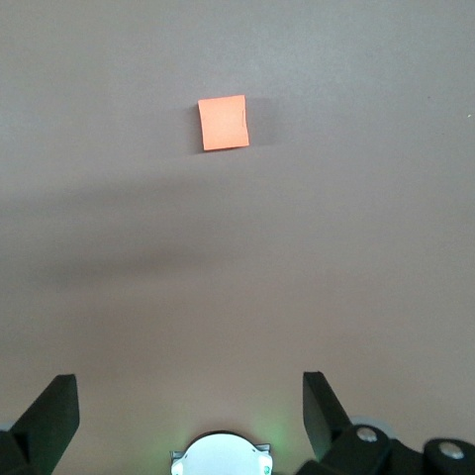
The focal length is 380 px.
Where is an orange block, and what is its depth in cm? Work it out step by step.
Location: (224, 114)
Edges: (221, 97), (226, 147)
Size in pixels = √((226 - 221)² + (147 - 97)²) = 50 px
Physical size ≈ 6.6 cm
Distance from the camera = focal length · physical size / size in pixels = 380 · 6.6 / 50 = 50.2 cm
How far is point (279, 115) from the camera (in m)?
0.540
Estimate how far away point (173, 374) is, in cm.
67.1
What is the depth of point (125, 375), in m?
0.672
